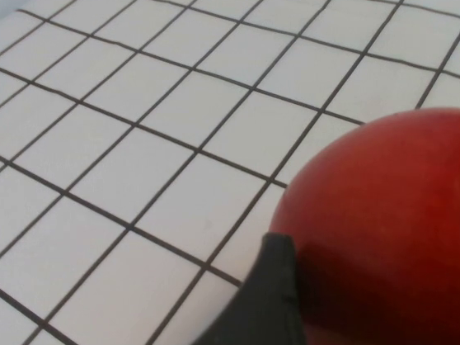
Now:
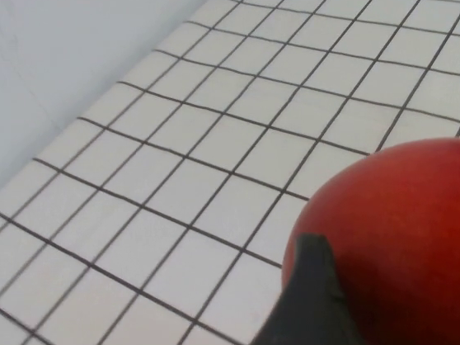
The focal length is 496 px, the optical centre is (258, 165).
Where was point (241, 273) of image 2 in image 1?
[188, 177]
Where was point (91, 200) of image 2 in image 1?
[12, 95]
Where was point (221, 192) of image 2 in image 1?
[171, 90]
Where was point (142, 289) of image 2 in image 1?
[63, 194]
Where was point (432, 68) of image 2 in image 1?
out of view
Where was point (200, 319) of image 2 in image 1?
[133, 228]
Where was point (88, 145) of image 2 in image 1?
[15, 38]
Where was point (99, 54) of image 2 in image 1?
out of view
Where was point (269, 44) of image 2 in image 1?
out of view
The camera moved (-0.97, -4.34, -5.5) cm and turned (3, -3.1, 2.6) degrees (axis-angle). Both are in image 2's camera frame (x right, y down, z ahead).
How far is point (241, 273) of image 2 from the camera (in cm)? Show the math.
In image 1: (188, 177)
Lens distortion: small
Without the rotation = (188, 177) rotated by (-3, 3.1, -2.6) degrees = (216, 205)
Parallax in y = 205 - 273 = -68 px
Pixels from centre = 205 - 165 = 40 px
Depth = (focal length · move down - pixels from centre · move ahead) / parallax = (496 · (-4.34) - 40 · (-5.5)) / (-68) = (-2152.64 - (-220)) / (-68) = -1932.64 / (-68) = 28.4 cm
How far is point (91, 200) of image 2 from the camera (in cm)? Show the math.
In image 1: (12, 95)
Lens distortion: small
Without the rotation = (12, 95) rotated by (-3, 3.1, -2.6) degrees = (44, 133)
Parallax in y = 133 - 200 = -67 px
Pixels from centre = 133 - 165 = -32 px
Depth = (focal length · move down - pixels from centre · move ahead) / parallax = (496 · (-4.34) - (-32) · (-5.5)) / (-67) = (-2152.64 - 176) / (-67) = -2328.64 / (-67) = 34.8 cm
